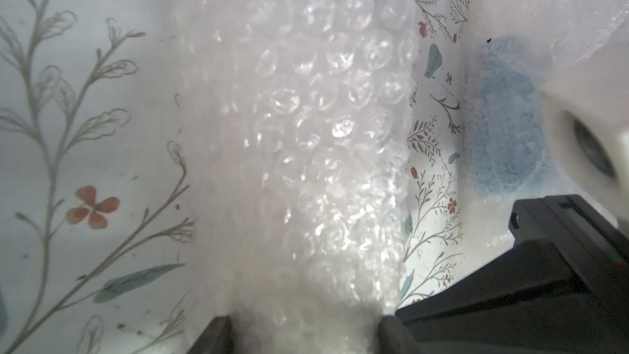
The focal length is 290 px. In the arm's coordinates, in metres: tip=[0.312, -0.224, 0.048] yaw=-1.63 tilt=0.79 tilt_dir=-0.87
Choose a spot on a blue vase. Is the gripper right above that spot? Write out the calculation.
Blue vase: pixel (503, 123)
Where the gripper would land: (313, 330)
Gap right in the picture: about 0.198 m
Gap up in the picture: about 0.091 m
Picture right, in the arm's axes = (cos(yaw), sin(yaw)) = (cos(-1.63), sin(-1.63)) = (-0.059, -0.998)
Picture up, in the arm's axes = (-sin(yaw), cos(yaw)) = (0.998, -0.059)
Move = gap right * picture right + gap up * picture up = 0.198 * (-0.059, -0.998) + 0.091 * (0.998, -0.059) = (0.079, -0.203) m
New position = tip + move = (0.312, -0.224) + (0.079, -0.203) = (0.391, -0.427) m
Length of the move = sqrt(0.079^2 + (-0.203)^2) = 0.218 m
Lined up (within 0.02 m)? 0.218 >= 0.02, so no
